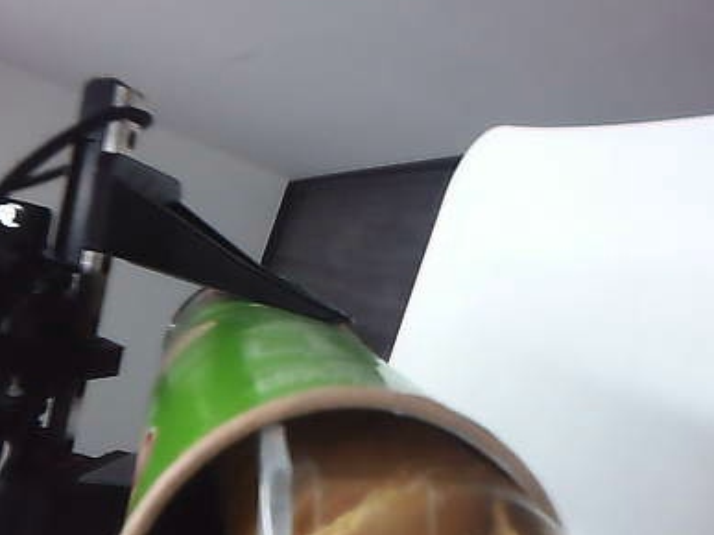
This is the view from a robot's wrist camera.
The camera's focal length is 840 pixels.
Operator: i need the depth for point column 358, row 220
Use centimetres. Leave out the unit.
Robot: 292.0
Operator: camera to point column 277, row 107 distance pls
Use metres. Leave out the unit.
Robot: 2.358
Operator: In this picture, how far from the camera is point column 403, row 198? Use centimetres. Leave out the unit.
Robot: 261.8
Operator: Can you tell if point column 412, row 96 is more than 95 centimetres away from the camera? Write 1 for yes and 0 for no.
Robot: 1
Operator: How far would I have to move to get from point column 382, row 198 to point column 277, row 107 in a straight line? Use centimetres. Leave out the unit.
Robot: 55.5
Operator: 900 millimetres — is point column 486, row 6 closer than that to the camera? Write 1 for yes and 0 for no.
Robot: 0
